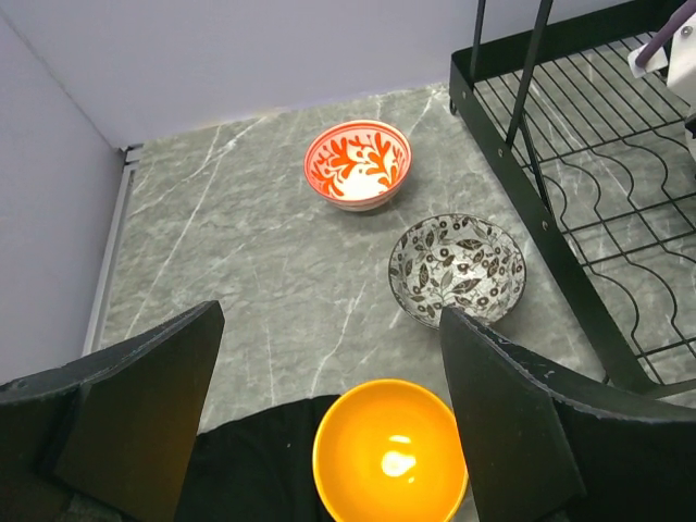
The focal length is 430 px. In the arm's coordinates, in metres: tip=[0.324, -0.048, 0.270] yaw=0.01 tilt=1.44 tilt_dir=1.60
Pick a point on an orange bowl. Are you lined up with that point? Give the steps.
Orange bowl: pixel (387, 459)
Where the gripper would land, going straight down: (379, 435)
Error right in the picture ≈ 0.006 m
Error up in the picture ≈ -0.017 m
Picture right, in the arm's axes = (cos(yaw), sin(yaw)) = (cos(0.01), sin(0.01)) = (1.000, 0.010)
Picture up, in the arm's axes = (-sin(yaw), cos(yaw)) = (-0.010, 1.000)
Move = error right × picture right + error up × picture up = 0.006 × (1.000, 0.010) + (-0.017) × (-0.010, 1.000) = (0.006, -0.017) m
Target = tip + move = (0.324, -0.048) + (0.006, -0.017) = (0.330, -0.065) m
Distance to move = √(0.006² + (-0.017)²) = 0.018 m
Lined up (within 0.02 m)? 0.018 < 0.02, so yes
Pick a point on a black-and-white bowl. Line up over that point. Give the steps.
Black-and-white bowl: pixel (458, 260)
Where the gripper would land, going straight down: (379, 435)
Error right in the picture ≈ 0.083 m
Error up in the picture ≈ 0.162 m
Picture right, in the arm's axes = (cos(yaw), sin(yaw)) = (cos(0.01), sin(0.01)) = (1.000, 0.010)
Picture up, in the arm's axes = (-sin(yaw), cos(yaw)) = (-0.010, 1.000)
Move = error right × picture right + error up × picture up = 0.083 × (1.000, 0.010) + 0.162 × (-0.010, 1.000) = (0.081, 0.163) m
Target = tip + move = (0.324, -0.048) + (0.081, 0.163) = (0.405, 0.115) m
Distance to move = √(0.081² + 0.163²) = 0.182 m
Lined up already (within 0.02 m)? 0.182 ≥ 0.02, so no
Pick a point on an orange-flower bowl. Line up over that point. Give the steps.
Orange-flower bowl: pixel (359, 160)
Where the gripper would land, going straight down: (379, 435)
Error right in the picture ≈ -0.013 m
Error up in the picture ≈ 0.301 m
Picture right, in the arm's axes = (cos(yaw), sin(yaw)) = (cos(0.01), sin(0.01)) = (1.000, 0.010)
Picture up, in the arm's axes = (-sin(yaw), cos(yaw)) = (-0.010, 1.000)
Move = error right × picture right + error up × picture up = -0.013 × (1.000, 0.010) + 0.301 × (-0.010, 1.000) = (-0.016, 0.301) m
Target = tip + move = (0.324, -0.048) + (-0.016, 0.301) = (0.308, 0.253) m
Distance to move = √((-0.016)² + 0.301²) = 0.301 m
Lined up already (within 0.02 m)? 0.301 ≥ 0.02, so no
